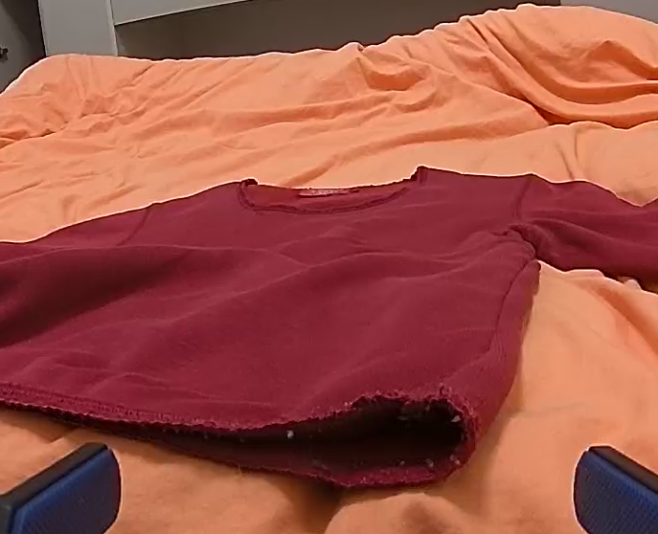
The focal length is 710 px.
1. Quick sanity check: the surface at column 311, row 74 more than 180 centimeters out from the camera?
no
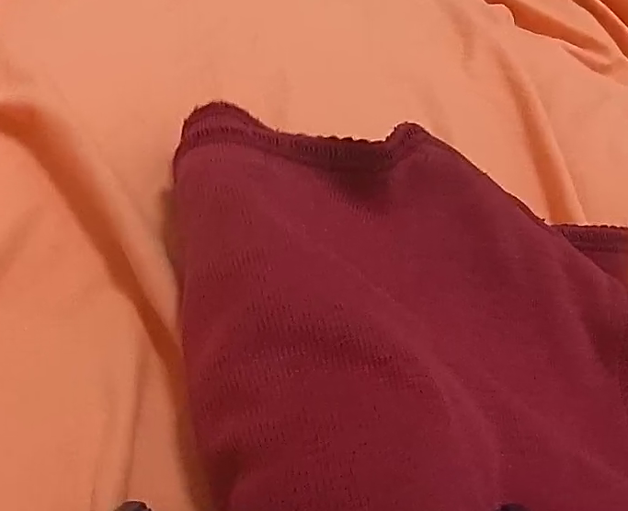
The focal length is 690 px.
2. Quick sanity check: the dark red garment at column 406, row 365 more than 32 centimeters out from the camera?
no
